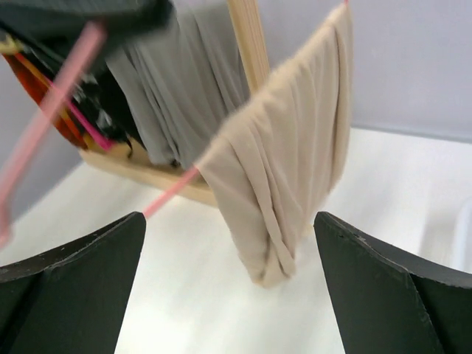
* **the fabric @ x=181, y=77 sideways correction:** left: 80 millimeters
* **tool tip to the fabric @ x=181, y=77 along axis:** 326 millimeters
